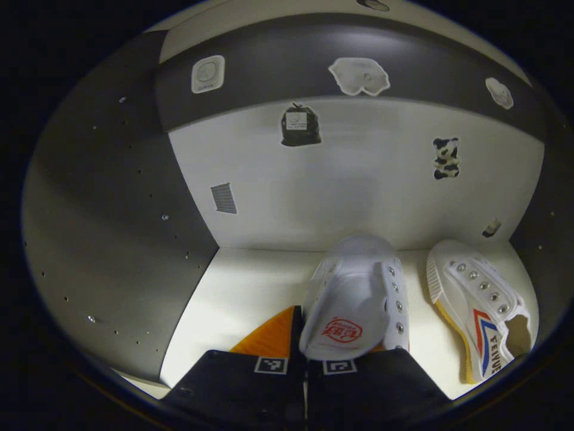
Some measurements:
Which sits in front relative to the camera, the white shelf at (239, 287) or pixel (144, 208)?
Pixel (144, 208)

Which sits in front relative to the camera, pixel (311, 248) or pixel (327, 199)?
Pixel (327, 199)

Which sits in front relative to the camera, pixel (406, 196) or pixel (241, 106)?
Pixel (241, 106)

Give me the depth of pixel (466, 246). I need it in centimeters.
14.0 cm

What depth does the camera see pixel (187, 125) at, in centimeters?
15.6 cm

